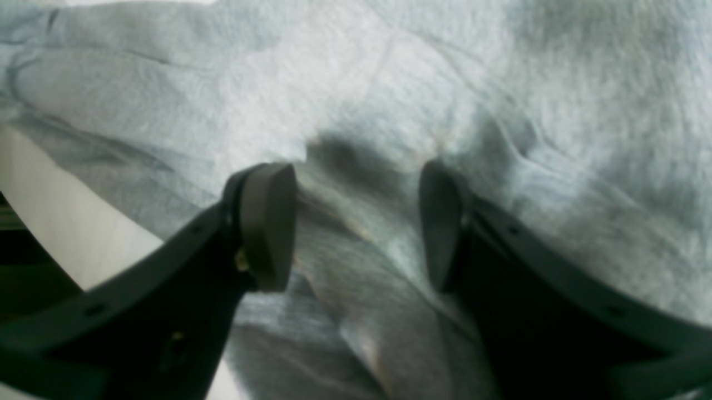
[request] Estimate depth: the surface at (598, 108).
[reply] 0.113 metres
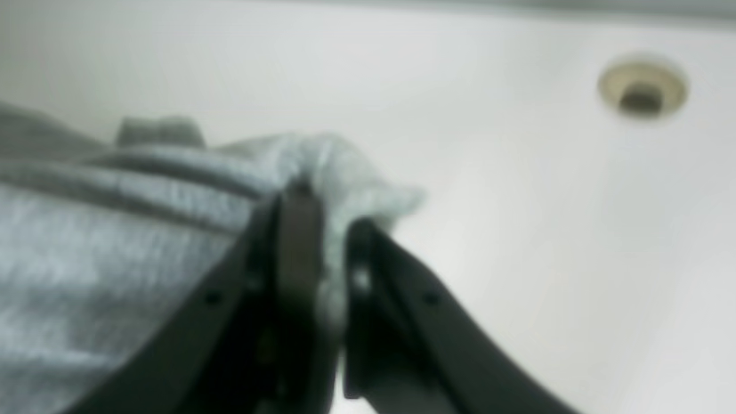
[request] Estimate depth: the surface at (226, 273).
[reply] 0.089 metres
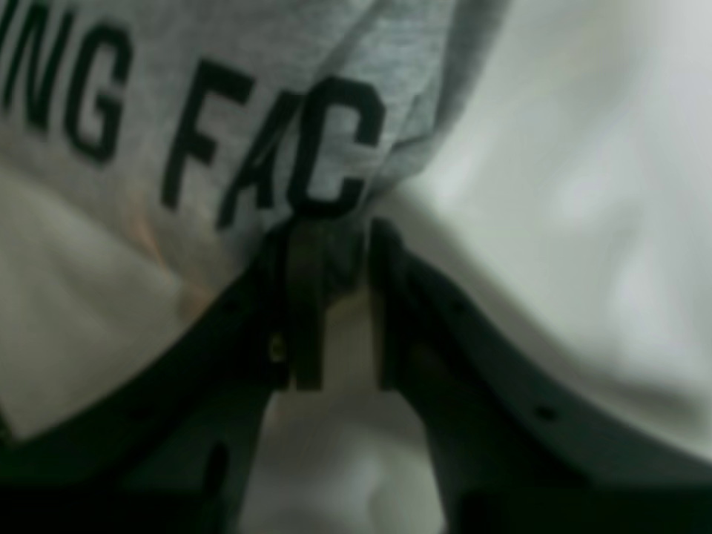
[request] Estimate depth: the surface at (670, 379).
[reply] 0.119 metres
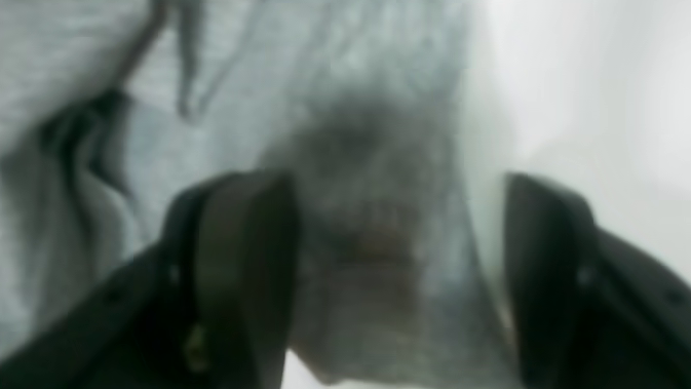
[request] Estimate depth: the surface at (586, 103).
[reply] 0.136 metres
